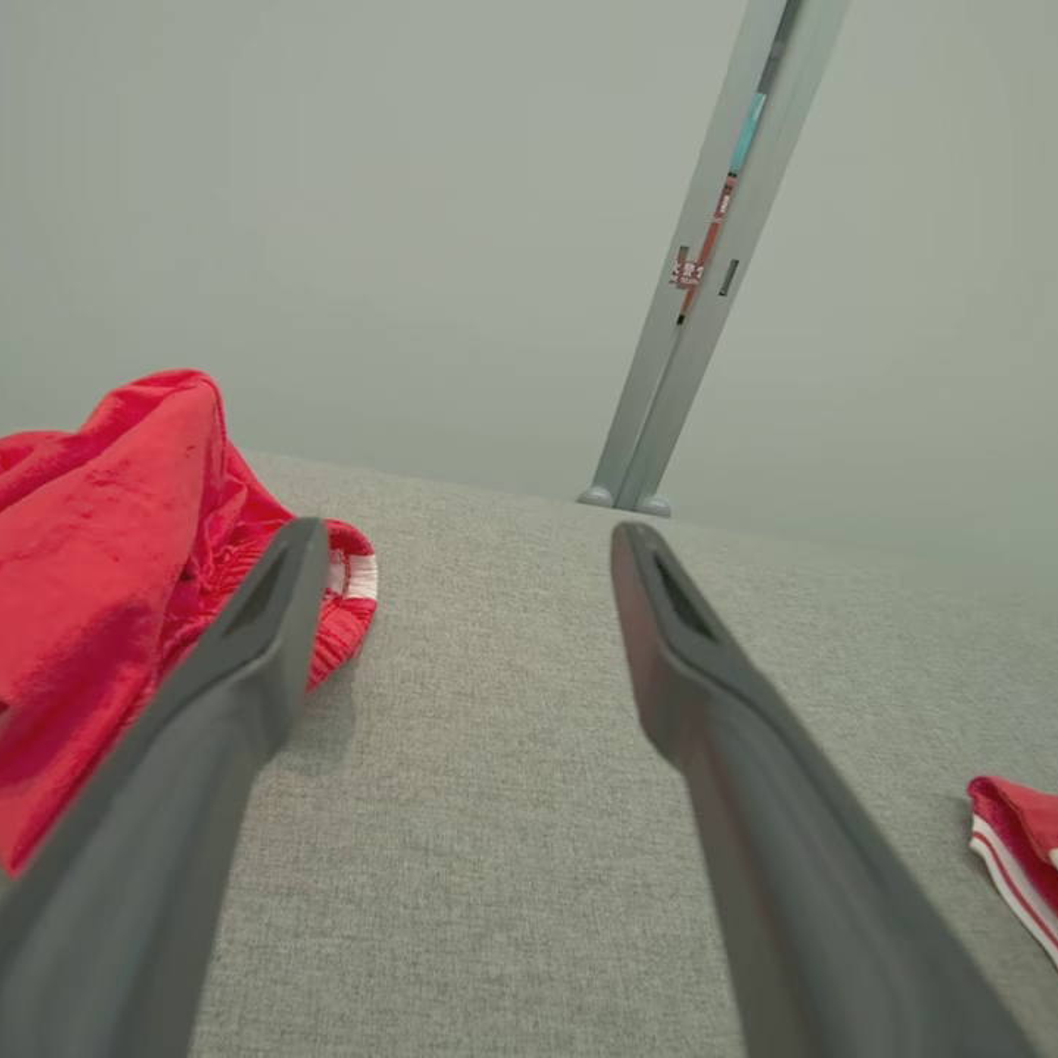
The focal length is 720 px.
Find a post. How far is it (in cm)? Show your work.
Location: (679, 354)
Edges: (670, 237), (749, 264)
Apparent size = sqrt((749 - 670)**2 + (264 - 237)**2) = 83 px
Physical size ~ 8.0 cm
Depth = focal length * physical size / apparent size = 720 * 8.0 / 83 = 69.4 cm
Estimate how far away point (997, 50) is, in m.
0.581
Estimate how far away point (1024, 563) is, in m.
0.834
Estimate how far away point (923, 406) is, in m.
0.739
